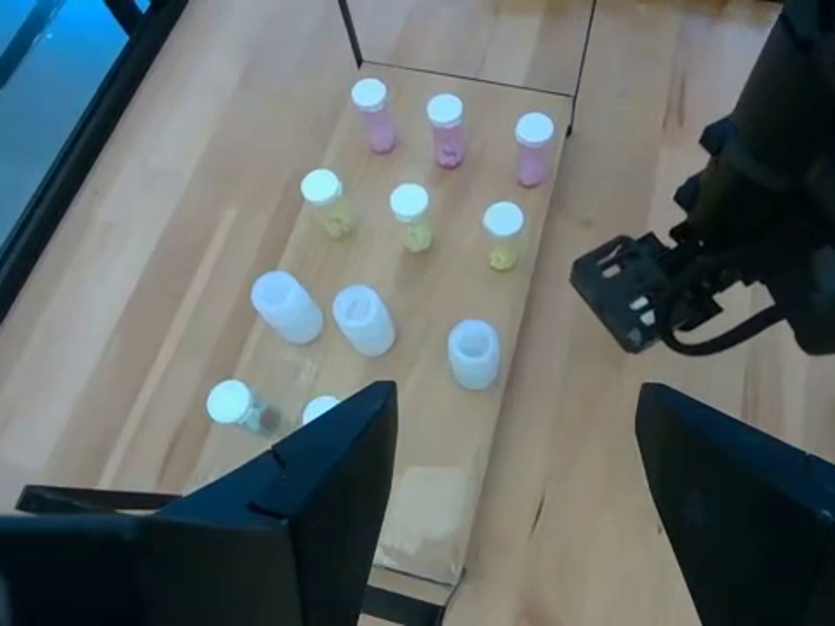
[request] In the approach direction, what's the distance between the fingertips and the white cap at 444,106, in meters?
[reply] 0.352 m.
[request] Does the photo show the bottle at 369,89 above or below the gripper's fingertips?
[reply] Above.
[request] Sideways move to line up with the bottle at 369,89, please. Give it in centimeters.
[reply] Left 8.5 cm.
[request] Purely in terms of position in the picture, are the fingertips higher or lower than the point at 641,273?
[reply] Lower.
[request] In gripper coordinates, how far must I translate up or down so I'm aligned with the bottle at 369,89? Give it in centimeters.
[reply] Up 7.3 cm.
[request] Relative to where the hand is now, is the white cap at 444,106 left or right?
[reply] Left.
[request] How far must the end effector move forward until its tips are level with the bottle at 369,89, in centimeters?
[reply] 36.4 cm.
